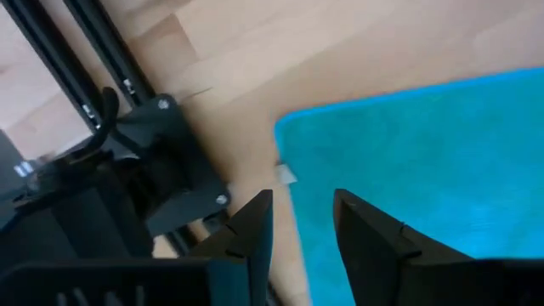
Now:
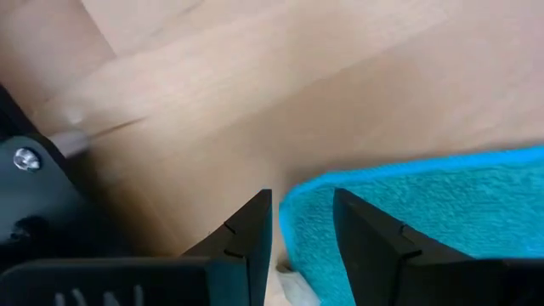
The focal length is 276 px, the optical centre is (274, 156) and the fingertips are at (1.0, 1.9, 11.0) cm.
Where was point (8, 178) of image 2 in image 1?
[153, 113]
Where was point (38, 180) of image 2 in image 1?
[166, 114]
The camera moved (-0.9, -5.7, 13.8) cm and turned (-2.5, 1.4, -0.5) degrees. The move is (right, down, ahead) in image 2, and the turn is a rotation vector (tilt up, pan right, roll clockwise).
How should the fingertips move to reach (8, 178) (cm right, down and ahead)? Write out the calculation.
Match in image 1: (153, 113)
Lens distortion: small
With the camera's turn undone = (153, 113) rotated by (2.5, -1.4, 0.5) degrees = (144, 99)
Parallax in x = 144 − 8 = 136 px
Pixels from centre = 144 − 274 = -130 px
Depth = (focal length × move right − pixels from centre × move ahead) / parallax = (276 × (-0.9) − (-130) × 13.8) / 136 = (-248.4 − (-1794)) / 136 = 1545.6 / 136 = 11.4 cm
Right of the camera = (x − centre x) × depth / focal length = (8 − 274) × 11.4 / 276 = -11.0 cm
Down from the camera = (y − centre y) × depth / focal length = (178 − 156) × 11.4 / 276 = 0.9 cm
Offset = (right, down, depth) − fingertips = (-11.0, 0.9, 11.4) − (1.0, 1.9, 11.0) = (-12.0, -1.0, 0.4) cm
Would closing now pinch that exact spot? no
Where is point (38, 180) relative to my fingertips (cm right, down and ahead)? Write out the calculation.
Match in image 1: (166, 114)
Lens distortion: small
With the camera's turn undone = (166, 114) rotated by (2.5, -1.4, 0.5) degrees = (158, 100)
Parallax in x = 158 − 38 = 120 px
Pixels from centre = 158 − 274 = -116 px
Depth = (focal length × move right − pixels from centre × move ahead) / parallax = (276 × (-0.9) − (-116) × 13.8) / 120 = (-248.4 − (-1600.8)) / 120 = 1352.4 / 120 = 11.3 cm
Right of the camera = (x − centre x) × depth / focal length = (38 − 274) × 11.3 / 276 = -9.7 cm
Down from the camera = (y − centre y) × depth / focal length = (180 − 156) × 11.3 / 276 = 1.0 cm
Offset = (right, down, depth) − fingertips = (-9.7, 1.0, 11.3) − (1.0, 1.9, 11.0) = (-10.7, -0.9, 0.3) cm
Would closing now pinch that exact spot? no
